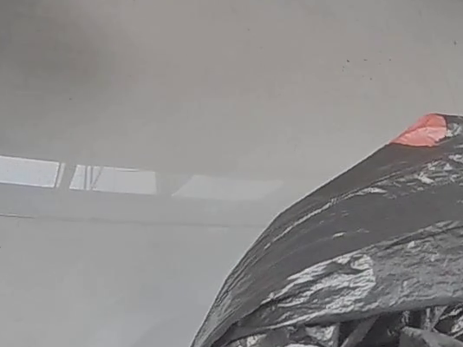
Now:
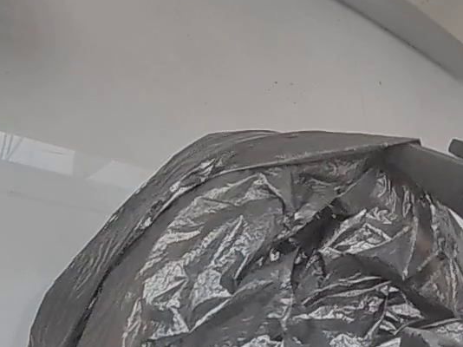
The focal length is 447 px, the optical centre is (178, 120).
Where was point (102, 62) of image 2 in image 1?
[166, 72]
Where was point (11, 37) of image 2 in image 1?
[69, 64]
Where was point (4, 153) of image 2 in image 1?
[87, 184]
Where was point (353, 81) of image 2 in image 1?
[426, 46]
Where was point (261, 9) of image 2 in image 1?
out of view
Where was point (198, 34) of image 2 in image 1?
[259, 26]
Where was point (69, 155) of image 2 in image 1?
[149, 172]
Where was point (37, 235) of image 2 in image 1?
[128, 260]
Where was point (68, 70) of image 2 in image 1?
[132, 86]
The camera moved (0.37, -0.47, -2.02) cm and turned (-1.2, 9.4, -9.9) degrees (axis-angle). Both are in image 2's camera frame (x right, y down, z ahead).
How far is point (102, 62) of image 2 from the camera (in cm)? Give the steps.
In image 1: (166, 72)
Lens distortion: small
With the camera's turn undone = (166, 72) rotated by (1.2, -9.4, 9.9) degrees = (101, 54)
Disparity in y = 54 - 62 = -8 px, too small to triangulate
Estimated depth ≈ 46.3 cm
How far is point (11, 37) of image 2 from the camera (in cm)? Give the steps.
In image 1: (69, 64)
Lens distortion: too large to triangulate
Estimated depth ≈ 41.8 cm
